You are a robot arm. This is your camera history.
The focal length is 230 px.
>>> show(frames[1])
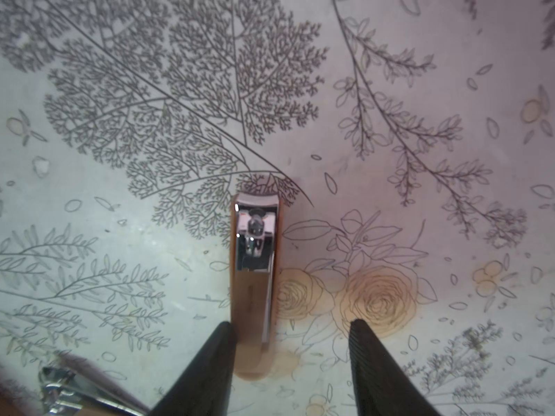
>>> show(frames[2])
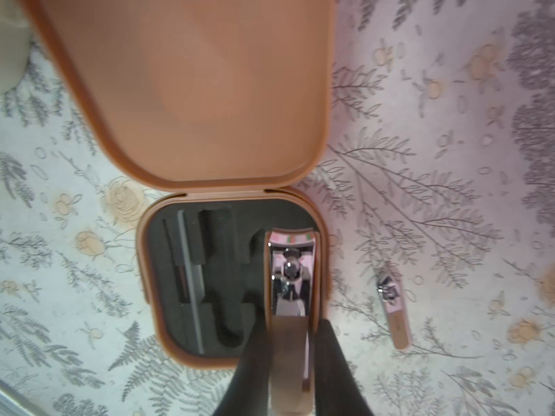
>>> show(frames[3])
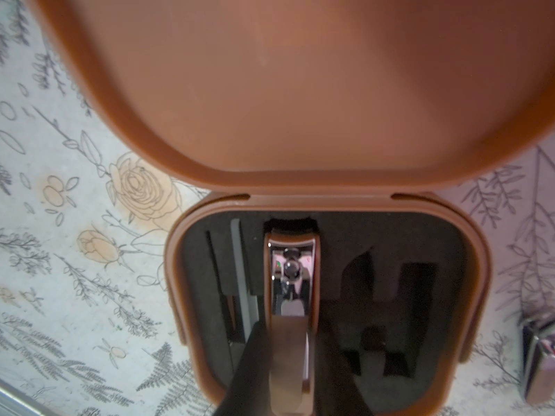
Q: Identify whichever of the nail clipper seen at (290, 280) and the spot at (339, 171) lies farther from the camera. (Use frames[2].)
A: The spot at (339, 171).
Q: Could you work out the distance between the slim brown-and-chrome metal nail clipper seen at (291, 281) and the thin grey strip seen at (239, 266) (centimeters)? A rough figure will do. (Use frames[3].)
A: Approx. 2 cm.
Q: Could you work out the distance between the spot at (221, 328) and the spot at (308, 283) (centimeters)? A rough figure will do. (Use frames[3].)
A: Approx. 4 cm.
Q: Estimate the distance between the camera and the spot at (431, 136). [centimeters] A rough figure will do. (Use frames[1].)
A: Approx. 9 cm.
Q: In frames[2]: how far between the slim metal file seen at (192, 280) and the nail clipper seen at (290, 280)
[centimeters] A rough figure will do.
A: Approx. 8 cm.
